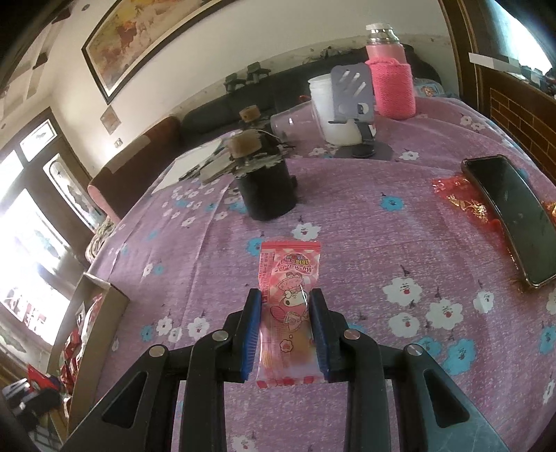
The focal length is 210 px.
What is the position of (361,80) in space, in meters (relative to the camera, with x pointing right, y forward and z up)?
(0.091, 0.188, 0.187)

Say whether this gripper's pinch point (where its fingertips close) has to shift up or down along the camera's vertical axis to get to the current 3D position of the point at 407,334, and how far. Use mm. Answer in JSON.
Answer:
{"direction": "down", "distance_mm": 24}

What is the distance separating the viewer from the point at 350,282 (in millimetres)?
151

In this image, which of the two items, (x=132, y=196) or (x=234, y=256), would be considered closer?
(x=234, y=256)

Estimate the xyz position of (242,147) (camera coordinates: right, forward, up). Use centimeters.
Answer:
(-4.2, 20.1, 9.3)

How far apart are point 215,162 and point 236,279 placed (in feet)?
1.054

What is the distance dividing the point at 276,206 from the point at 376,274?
0.399 feet

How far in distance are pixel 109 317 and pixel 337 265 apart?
0.285 m

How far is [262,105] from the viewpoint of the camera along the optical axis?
3.891 ft

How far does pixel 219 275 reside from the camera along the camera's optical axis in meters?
0.204

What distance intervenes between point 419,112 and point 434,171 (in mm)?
202

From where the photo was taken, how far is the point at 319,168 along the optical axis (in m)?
0.252

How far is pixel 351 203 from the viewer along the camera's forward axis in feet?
0.650

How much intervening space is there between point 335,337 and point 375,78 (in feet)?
1.268

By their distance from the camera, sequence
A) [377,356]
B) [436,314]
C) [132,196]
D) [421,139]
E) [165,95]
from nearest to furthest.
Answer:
[377,356] < [436,314] < [421,139] < [132,196] < [165,95]

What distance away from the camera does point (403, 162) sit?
20.4 centimetres

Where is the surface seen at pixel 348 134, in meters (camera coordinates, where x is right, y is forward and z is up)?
(0.089, 0.260, 0.144)

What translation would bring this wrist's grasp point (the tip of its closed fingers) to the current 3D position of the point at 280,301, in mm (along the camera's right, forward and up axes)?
(-3, -12, 1)

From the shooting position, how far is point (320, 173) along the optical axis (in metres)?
0.245

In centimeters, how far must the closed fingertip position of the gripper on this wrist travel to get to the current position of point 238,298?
6.5

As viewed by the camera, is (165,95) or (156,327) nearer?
(156,327)

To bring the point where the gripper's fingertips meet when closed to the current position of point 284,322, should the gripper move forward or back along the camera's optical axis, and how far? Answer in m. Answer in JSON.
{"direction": "back", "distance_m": 0.018}

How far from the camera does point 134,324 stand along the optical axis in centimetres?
20.2

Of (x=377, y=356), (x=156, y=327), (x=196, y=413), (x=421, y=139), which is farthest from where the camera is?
(x=421, y=139)

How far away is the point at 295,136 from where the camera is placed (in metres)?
0.332

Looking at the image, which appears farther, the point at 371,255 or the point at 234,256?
the point at 234,256

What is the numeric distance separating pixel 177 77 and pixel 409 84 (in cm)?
181.8
